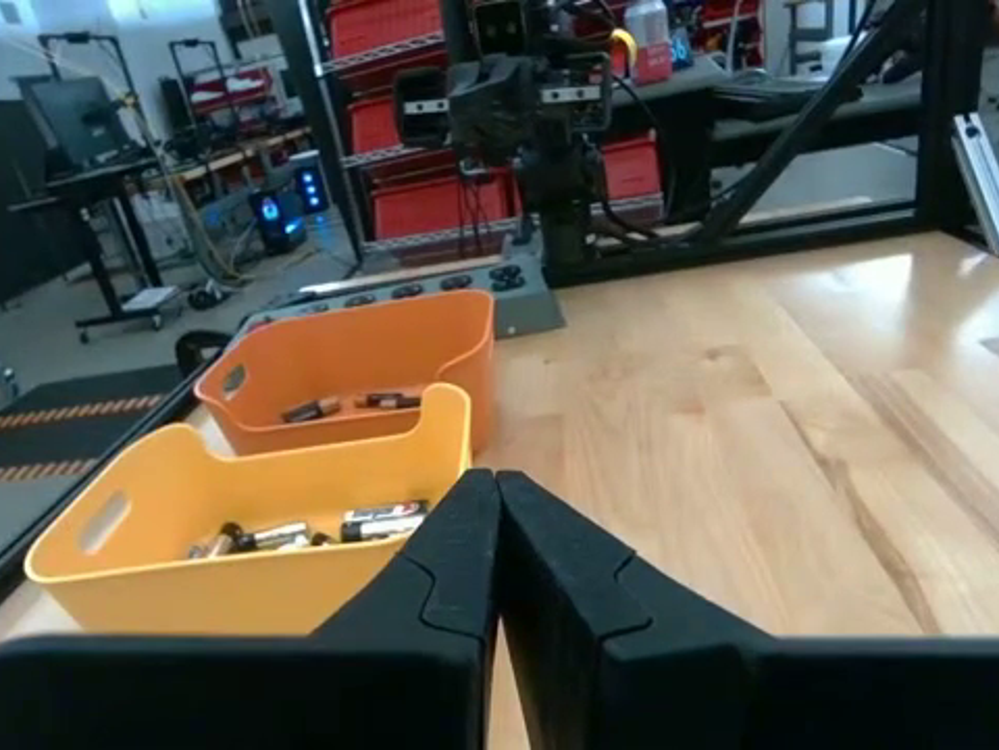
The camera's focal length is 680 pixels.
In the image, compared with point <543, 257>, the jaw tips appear lower.
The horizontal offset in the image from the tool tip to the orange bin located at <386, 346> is 6.0 cm to the left.
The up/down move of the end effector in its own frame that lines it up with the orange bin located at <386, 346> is 10.6 cm down.
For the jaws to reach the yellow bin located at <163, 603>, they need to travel 13.0 cm to the left, 13.0 cm down and 13.8 cm forward.
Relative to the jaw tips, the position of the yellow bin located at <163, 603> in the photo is lower.
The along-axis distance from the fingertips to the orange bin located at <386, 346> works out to 43.1 cm.
